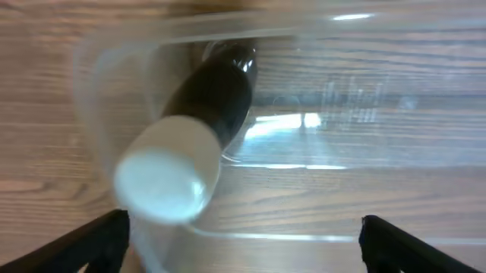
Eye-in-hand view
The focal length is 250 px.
Within the frame, could more equal-width items be lined up side by side to the left of the smaller dark bottle @ (168, 167) than to its right?
(A) no
(B) yes
A
Poking the smaller dark bottle @ (168, 167) so it moves away from the image's vertical centre line: left or right side?
(A) left
(B) right
B
